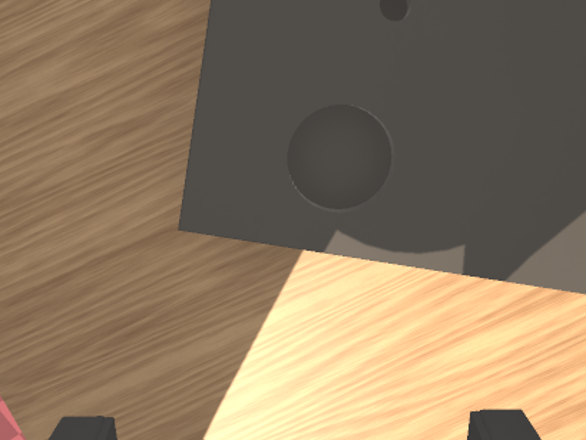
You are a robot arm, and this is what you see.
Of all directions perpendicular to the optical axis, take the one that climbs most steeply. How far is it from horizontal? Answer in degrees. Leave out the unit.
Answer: 11
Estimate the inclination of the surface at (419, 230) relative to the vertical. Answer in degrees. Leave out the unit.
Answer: 90
